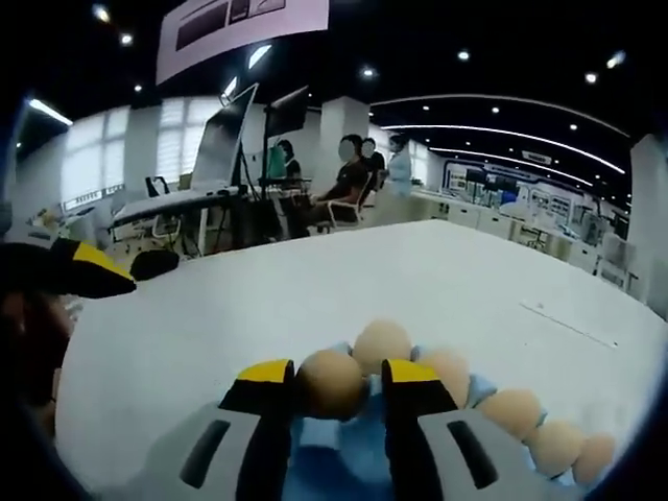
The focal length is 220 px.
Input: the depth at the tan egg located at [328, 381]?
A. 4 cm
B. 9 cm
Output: B.
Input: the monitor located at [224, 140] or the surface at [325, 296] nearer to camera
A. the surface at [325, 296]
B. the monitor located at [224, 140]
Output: A.
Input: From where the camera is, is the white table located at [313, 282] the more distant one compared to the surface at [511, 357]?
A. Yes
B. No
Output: A.
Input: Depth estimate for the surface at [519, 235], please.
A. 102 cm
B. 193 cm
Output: B.
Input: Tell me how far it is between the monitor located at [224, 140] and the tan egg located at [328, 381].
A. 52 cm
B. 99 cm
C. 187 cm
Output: A.
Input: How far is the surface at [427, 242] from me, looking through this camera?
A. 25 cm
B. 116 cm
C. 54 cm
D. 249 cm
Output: C.
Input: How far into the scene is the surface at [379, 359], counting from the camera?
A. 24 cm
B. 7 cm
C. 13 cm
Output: C.
